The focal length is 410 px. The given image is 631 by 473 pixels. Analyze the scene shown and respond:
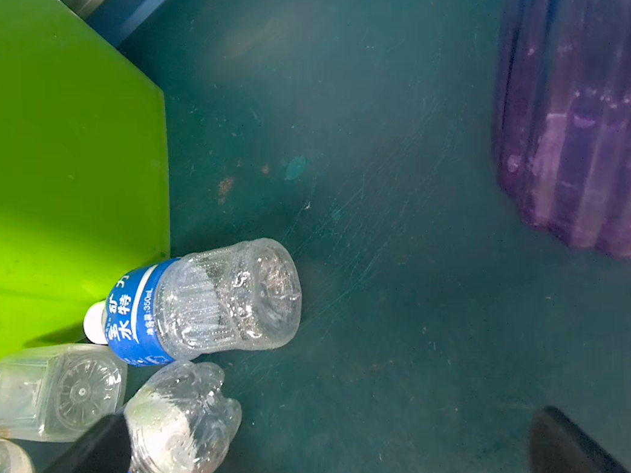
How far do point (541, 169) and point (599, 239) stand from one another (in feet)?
0.156

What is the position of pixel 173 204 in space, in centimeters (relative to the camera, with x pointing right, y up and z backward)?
(-12.8, 2.9, -36.7)

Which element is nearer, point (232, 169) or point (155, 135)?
point (232, 169)

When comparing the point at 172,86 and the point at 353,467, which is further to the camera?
the point at 172,86

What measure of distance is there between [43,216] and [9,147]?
0.142ft

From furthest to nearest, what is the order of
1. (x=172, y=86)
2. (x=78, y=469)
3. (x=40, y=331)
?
1. (x=172, y=86)
2. (x=40, y=331)
3. (x=78, y=469)

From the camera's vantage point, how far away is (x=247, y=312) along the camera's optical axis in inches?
8.90

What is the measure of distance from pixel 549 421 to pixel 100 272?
290 mm

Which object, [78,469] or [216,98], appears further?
[216,98]

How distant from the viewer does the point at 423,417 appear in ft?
0.740

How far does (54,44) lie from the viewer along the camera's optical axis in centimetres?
30.2

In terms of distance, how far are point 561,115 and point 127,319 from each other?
9.86 inches

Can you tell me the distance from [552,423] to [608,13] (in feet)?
0.289

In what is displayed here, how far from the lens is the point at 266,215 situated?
0.314 metres

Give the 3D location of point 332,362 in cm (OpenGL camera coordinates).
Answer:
(1.1, -7.1, -25.8)

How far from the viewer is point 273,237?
0.305m

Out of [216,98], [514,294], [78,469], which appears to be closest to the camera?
[78,469]

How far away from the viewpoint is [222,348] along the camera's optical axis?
245 millimetres

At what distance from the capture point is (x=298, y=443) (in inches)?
10.03

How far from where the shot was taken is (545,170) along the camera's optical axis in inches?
6.19

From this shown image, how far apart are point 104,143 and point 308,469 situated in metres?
0.262

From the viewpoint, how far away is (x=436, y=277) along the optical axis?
241 mm

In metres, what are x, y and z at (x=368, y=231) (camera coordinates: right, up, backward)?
(0.035, 0.005, -0.269)
